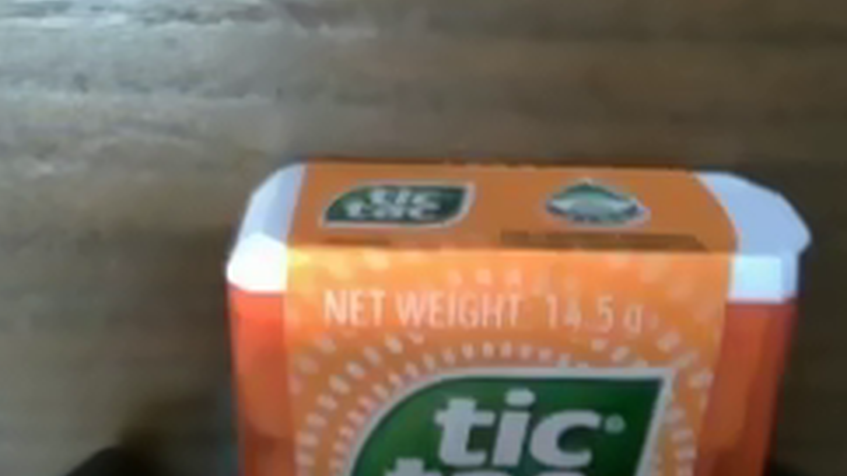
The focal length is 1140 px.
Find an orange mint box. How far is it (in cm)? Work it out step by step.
Position in the image: (516, 323)
Endpoints: (243, 446), (768, 446)
Size in pixels = 768 - 243 = 525 px
Actual size ≈ 3.6 cm
Distance = focal length * actual size / size in pixels = 1140 * 3.6 / 525 = 7.8 cm
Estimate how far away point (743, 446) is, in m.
0.08
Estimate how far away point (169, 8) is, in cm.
8.4
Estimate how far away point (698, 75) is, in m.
0.09
